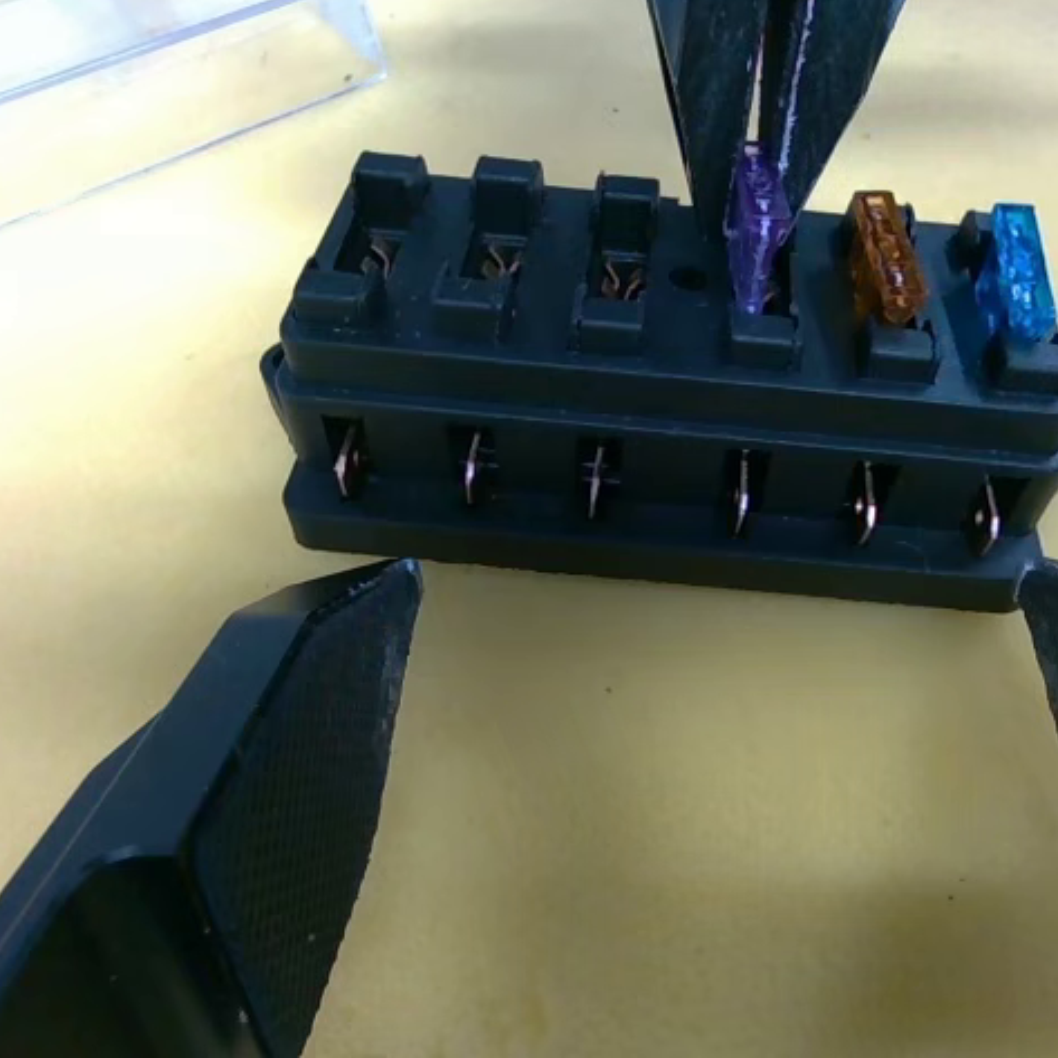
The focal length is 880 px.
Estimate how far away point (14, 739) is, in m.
0.10
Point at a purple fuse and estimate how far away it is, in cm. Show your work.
Pixel: (759, 213)
Endpoints: (745, 311), (770, 164)
Size in pixels = √((770 − 745)² + (311 − 164)²) = 149 px
Actual size ≈ 1.7 cm
Depth = focal length × actual size / size in pixels = 880 × 1.7 / 149 = 10.0 cm
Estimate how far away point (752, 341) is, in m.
0.09
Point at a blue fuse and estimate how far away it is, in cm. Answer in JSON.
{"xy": [1012, 285], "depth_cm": 9.7}
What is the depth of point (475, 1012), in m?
0.09
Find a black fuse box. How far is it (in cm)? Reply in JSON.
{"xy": [520, 376], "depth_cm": 9.8}
